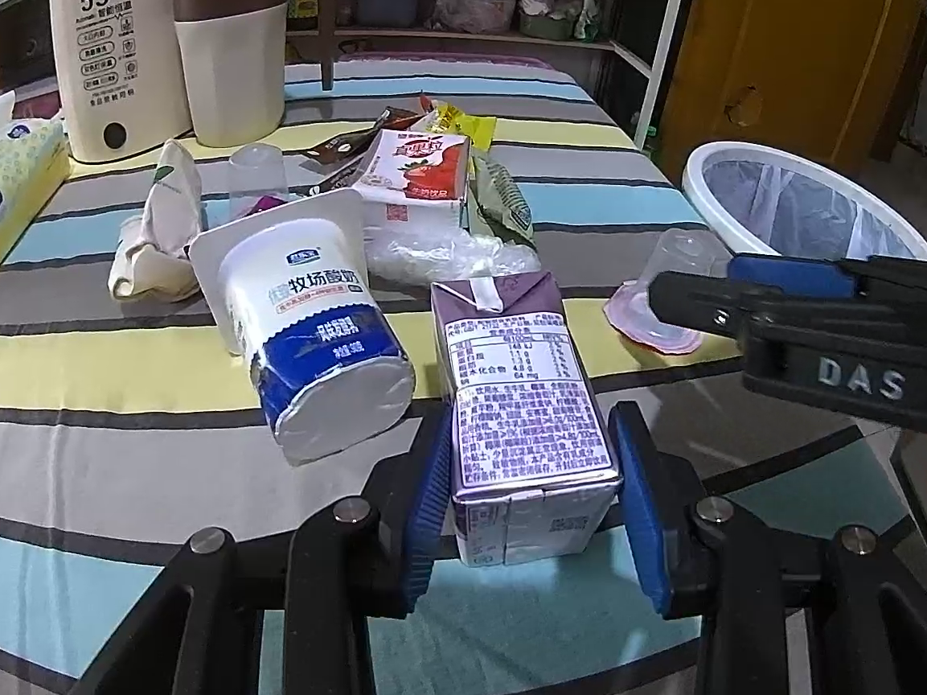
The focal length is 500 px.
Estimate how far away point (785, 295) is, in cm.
12.6
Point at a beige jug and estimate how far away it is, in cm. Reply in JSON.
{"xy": [228, 46], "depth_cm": 24.5}
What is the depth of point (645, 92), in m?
1.052
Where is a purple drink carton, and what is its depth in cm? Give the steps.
Position in the image: (514, 359)
Edge pixels: (451, 425), (597, 409)
Size in pixels = sqrt((597 - 451)**2 + (425 - 409)**2) = 147 px
Actual size ~ 3.3 cm
Depth = focal length * actual size / size in pixels = 500 * 3.3 / 147 = 11.2 cm
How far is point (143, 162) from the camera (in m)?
0.265
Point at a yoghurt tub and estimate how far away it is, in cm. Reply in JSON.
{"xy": [317, 319], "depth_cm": 12.5}
